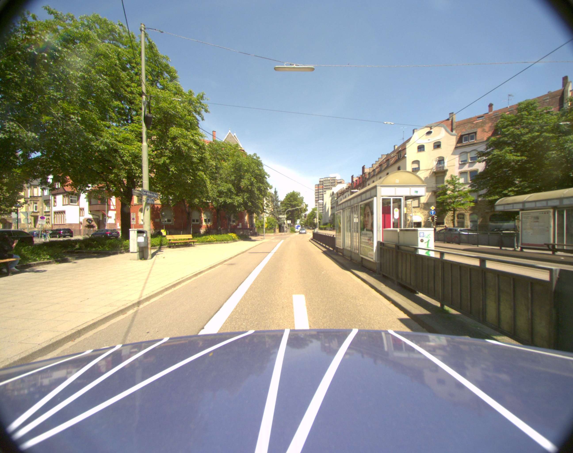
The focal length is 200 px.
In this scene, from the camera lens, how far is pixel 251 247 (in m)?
16.0

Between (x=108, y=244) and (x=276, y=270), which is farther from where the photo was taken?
(x=108, y=244)

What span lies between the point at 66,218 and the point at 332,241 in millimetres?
56921

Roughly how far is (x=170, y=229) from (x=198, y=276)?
29965 millimetres

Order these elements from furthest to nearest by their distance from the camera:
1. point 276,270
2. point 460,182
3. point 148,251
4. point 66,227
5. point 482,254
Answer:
1. point 66,227
2. point 460,182
3. point 482,254
4. point 148,251
5. point 276,270

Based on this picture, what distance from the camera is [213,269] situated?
8.03 m

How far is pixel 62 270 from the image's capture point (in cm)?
693

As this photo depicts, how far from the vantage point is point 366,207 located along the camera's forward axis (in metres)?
6.14

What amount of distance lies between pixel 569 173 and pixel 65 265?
30.2 meters

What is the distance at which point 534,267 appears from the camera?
792 cm

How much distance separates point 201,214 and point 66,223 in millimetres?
31190

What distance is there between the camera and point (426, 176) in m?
37.3

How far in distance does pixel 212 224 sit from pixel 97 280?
32077 millimetres

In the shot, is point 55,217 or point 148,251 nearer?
point 148,251

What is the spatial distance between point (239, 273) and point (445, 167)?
4262 centimetres

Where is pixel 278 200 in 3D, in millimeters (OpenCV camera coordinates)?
(-2520, -8081, 58089)

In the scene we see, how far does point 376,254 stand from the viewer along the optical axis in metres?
5.65

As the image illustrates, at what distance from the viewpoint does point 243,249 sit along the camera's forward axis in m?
14.7

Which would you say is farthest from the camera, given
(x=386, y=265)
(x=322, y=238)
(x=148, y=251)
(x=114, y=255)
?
(x=322, y=238)

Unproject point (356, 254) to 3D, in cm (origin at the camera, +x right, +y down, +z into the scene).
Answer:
(257, 94, 749)

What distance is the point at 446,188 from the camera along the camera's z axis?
32982mm

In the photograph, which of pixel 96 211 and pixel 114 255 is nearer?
pixel 114 255

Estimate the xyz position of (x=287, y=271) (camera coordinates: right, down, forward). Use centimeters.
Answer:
(0, 159, 756)
